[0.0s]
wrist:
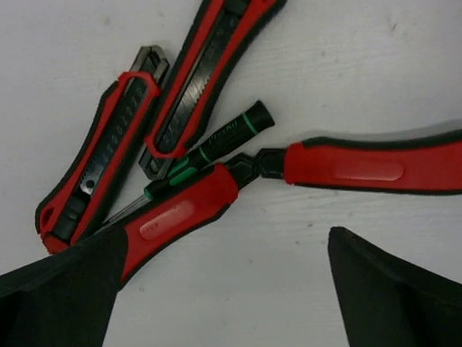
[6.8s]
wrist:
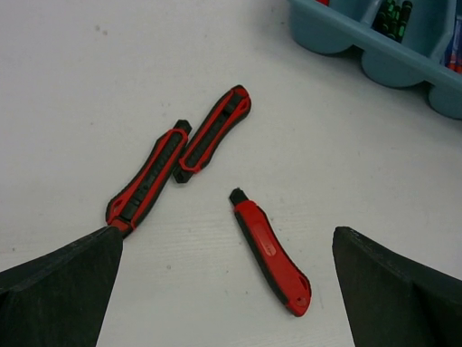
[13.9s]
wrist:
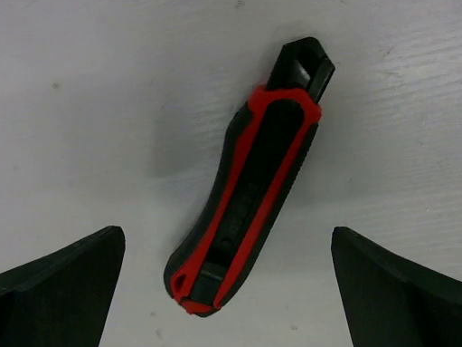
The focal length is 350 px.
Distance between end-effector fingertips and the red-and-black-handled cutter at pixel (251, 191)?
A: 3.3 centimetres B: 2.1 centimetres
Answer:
B
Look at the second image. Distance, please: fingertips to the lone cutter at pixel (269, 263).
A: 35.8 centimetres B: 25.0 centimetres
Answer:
B
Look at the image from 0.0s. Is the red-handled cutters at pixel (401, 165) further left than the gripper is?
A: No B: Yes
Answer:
A
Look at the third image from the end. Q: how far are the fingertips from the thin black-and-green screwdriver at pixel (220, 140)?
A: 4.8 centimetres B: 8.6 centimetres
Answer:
B
